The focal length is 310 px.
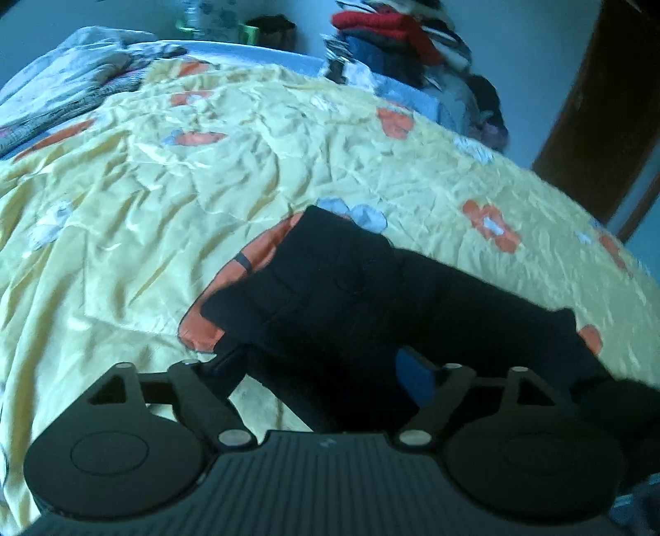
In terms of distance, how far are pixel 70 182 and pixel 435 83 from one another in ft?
6.487

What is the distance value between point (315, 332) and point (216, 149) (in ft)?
0.935

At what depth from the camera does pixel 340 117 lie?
0.508 meters

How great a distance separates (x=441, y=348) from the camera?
21.1cm

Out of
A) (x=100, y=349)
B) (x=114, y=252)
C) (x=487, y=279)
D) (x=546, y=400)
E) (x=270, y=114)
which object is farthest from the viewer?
(x=270, y=114)

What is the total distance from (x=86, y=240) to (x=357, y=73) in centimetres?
85.2

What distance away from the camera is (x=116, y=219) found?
24.3cm

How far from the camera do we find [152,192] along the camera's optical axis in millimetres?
277

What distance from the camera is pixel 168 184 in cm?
29.1

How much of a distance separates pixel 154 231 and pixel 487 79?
8.233 feet

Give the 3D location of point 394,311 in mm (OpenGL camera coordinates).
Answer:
(49, -26, -217)

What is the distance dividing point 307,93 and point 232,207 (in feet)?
1.418

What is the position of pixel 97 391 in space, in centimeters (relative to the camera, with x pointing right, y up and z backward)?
(-6.9, -3.5, -6.8)

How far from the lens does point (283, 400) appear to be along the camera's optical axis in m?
0.178

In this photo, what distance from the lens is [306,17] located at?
197.1 cm

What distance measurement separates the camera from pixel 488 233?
359 millimetres

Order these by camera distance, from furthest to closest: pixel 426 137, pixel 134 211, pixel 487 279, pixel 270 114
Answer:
pixel 426 137 > pixel 270 114 > pixel 487 279 > pixel 134 211

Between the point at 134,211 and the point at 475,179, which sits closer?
the point at 134,211

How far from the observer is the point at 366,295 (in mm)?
220

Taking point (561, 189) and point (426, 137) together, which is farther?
point (561, 189)

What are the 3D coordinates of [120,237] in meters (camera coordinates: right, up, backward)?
(-0.187, 0.035, -0.231)

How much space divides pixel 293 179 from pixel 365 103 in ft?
1.340

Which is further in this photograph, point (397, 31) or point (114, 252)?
point (397, 31)
